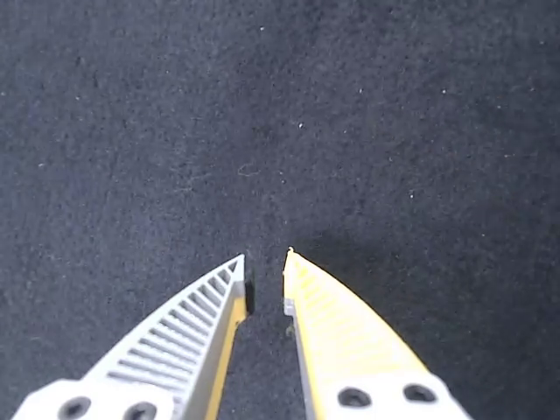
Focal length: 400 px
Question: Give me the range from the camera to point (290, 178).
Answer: The range from the camera to point (290, 178) is 13.9 centimeters.

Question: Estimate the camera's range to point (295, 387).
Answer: In camera coordinates, point (295, 387) has a depth of 13.9 centimeters.

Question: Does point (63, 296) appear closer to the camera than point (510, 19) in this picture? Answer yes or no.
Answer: no

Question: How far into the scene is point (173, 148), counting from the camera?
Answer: The picture puts point (173, 148) at a depth of 14.5 centimeters.

